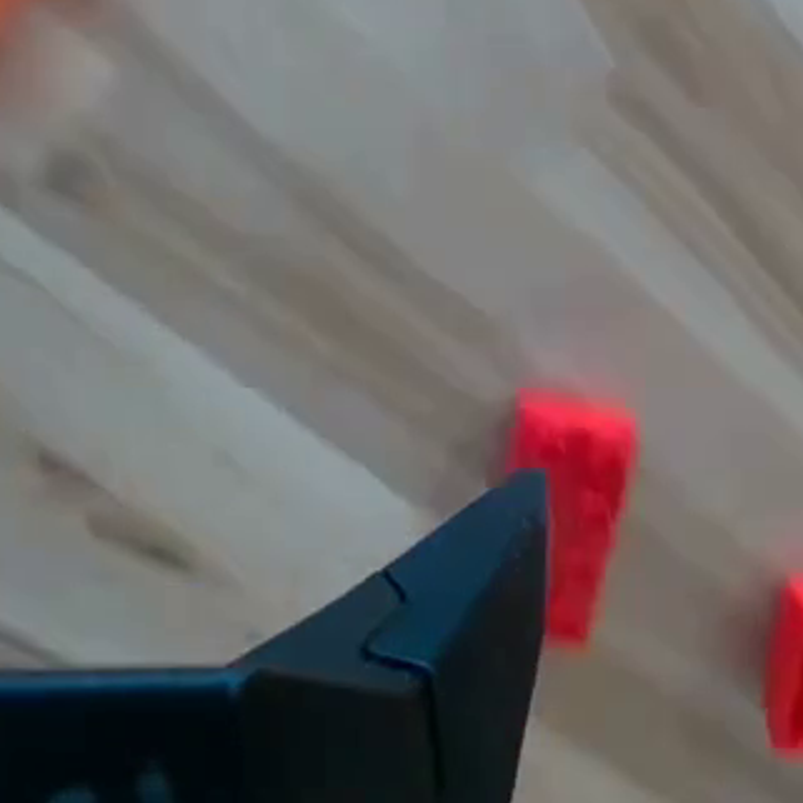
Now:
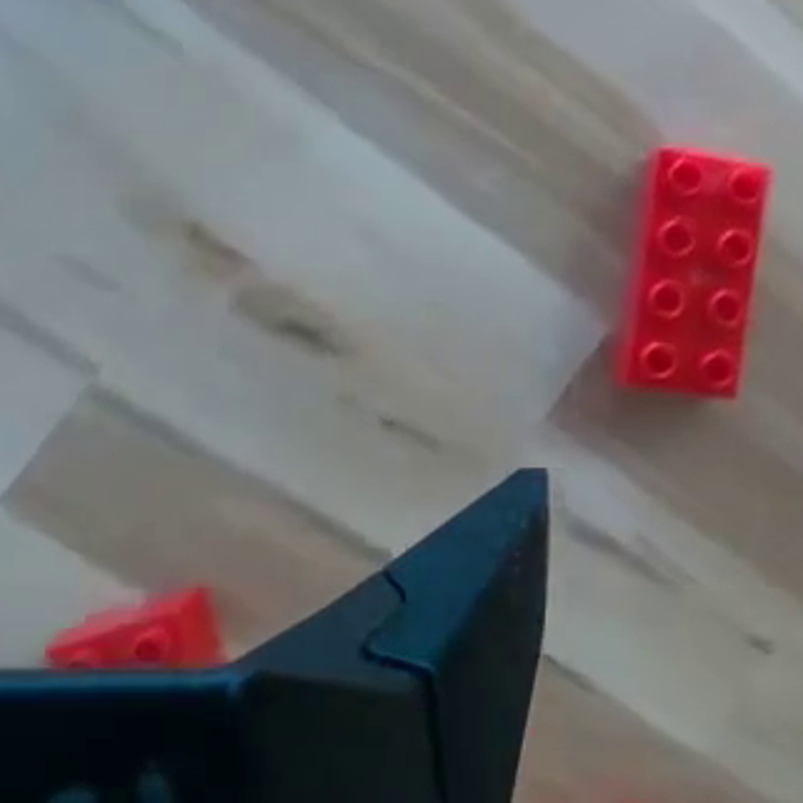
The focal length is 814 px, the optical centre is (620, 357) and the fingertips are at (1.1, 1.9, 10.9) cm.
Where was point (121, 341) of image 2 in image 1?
out of view
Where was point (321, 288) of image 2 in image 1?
[178, 514]
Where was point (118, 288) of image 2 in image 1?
out of view
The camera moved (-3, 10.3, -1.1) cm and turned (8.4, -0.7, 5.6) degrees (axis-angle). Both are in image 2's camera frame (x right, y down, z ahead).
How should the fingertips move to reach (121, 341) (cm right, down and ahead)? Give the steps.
Same point in image 1: out of view, so can't triangulate
Depth by eye ≈ 21.0 cm
Right of the camera = (x - centre x) * depth / focal length = (121 - 620) * 21.0 / 814 = -12.9 cm
Down from the camera = (y - centre y) * depth / focal length = (341 - 357) * 21.0 / 814 = -0.4 cm
From the fingertips = (right, down, depth) - fingertips = (-12.9, -0.4, 21.0) - (1.1, 1.9, 10.9) = (-14.0, -2.3, 10.1) cm
Between the fingers? no
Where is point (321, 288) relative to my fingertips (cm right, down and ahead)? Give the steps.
Same point in image 1: (178, 514)
Lens distortion: small
Corrected for the turn = (178, 514) rotated by (-8.4, 0.7, -5.6) degrees = (196, 685)
Parallax in y = 685 - 288 = 397 px
Pixels from centre = 685 - 357 = 328 px
Depth = (focal length * move down - pixels from centre * move ahead) / parallax = (814 * 10.3 - 328 * (-1.1)) / 397 = (8384.2 - (-360.8)) / 397 = 8745 / 397 = 22.0 cm
Right of the camera = (x - centre x) * depth / focal length = (321 - 620) * 22.0 / 814 = -8.1 cm
Down from the camera = (y - centre y) * depth / focal length = (288 - 357) * 22.0 / 814 = -1.9 cm
From the fingertips = (right, down, depth) - fingertips = (-8.1, -1.9, 22.0) - (1.1, 1.9, 10.9) = (-9.2, -3.8, 11.1) cm
Between the fingers? no
